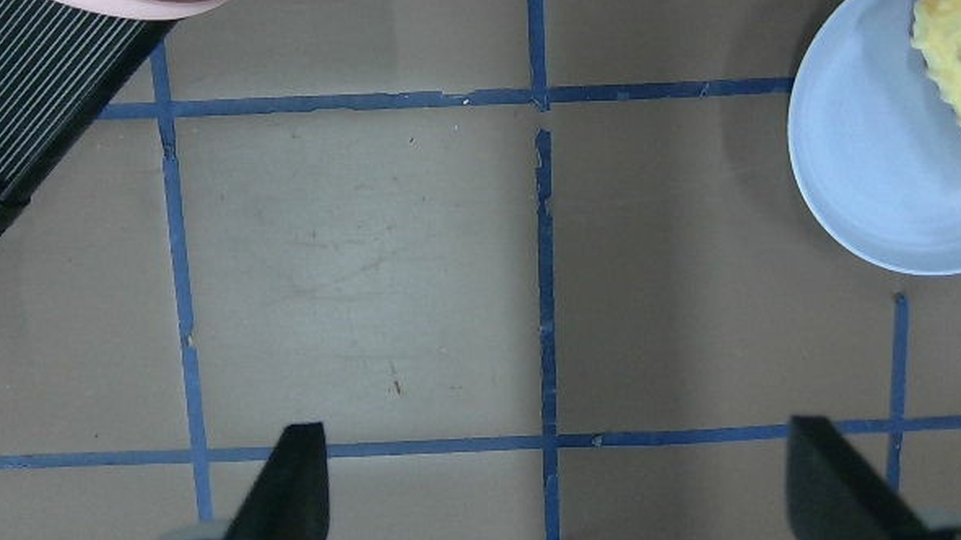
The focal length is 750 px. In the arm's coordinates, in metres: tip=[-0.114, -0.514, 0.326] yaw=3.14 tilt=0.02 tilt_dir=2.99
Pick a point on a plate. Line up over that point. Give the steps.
Plate: at (890, 176)
Where the gripper would land: (503, 195)
Offset right in the picture ≈ 0.252 m
Offset up in the picture ≈ 0.006 m
Picture right, in the arm's axes = (cos(yaw), sin(yaw)) = (cos(3.14), sin(3.14)) = (-1.000, 0.002)
Picture up, in the arm's axes = (-sin(yaw), cos(yaw)) = (-0.002, -1.000)
Move = offset right * picture right + offset up * picture up = 0.252 * (-1.000, 0.002) + 0.006 * (-0.002, -1.000) = (-0.252, -0.005) m
Target = tip + move = (-0.114, -0.514) + (-0.252, -0.005) = (-0.366, -0.519) m
Length of the move = sqrt((-0.252)^2 + (-0.005)^2) = 0.252 m
Lined up before the move (within 0.02 m)? 0.252 >= 0.02, so no
